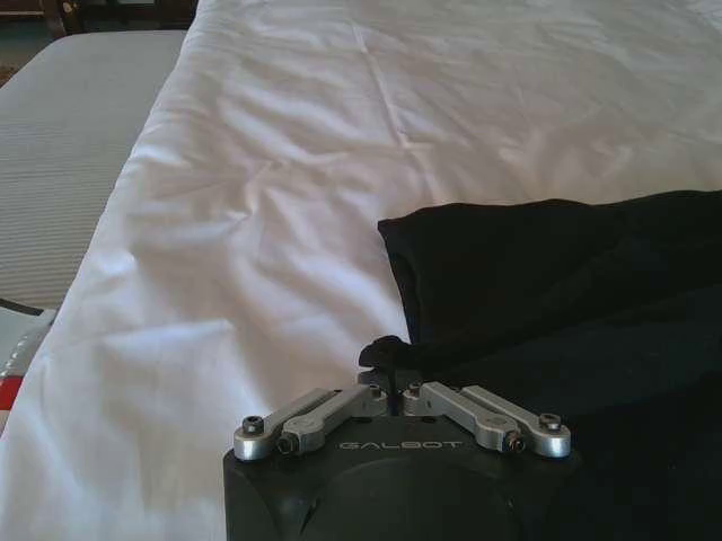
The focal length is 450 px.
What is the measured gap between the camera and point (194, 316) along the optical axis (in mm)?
297

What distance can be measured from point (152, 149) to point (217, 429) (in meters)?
0.346

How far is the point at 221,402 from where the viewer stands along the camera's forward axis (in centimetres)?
25.4

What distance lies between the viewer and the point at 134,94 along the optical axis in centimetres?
98.1

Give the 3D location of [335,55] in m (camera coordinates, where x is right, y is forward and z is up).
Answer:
(-0.042, 0.652, 0.325)

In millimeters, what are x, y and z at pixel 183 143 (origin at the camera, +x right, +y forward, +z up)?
(-192, 470, 141)

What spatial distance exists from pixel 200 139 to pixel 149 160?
5.8 cm

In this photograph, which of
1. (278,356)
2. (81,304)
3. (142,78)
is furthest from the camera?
(142,78)

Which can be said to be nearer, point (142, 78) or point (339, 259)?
point (339, 259)

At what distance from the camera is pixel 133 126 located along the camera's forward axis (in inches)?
34.23

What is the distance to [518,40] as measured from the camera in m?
0.721

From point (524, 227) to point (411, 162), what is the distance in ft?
0.421

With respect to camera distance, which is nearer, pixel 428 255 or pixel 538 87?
pixel 428 255

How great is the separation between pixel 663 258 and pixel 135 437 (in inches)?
13.37

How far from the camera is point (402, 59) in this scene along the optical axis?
0.642 metres

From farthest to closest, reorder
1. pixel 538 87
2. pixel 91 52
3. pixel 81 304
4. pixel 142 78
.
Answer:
pixel 91 52, pixel 142 78, pixel 538 87, pixel 81 304

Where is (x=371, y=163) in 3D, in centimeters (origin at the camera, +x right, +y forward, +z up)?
(0.7, 41.7, 10.5)

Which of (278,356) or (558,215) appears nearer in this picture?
(278,356)

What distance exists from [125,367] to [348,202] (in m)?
0.207

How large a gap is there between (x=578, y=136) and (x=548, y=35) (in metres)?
0.349

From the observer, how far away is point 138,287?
0.311 m

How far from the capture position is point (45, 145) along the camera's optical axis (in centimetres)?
80.1

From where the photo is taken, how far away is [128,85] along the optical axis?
101.6cm
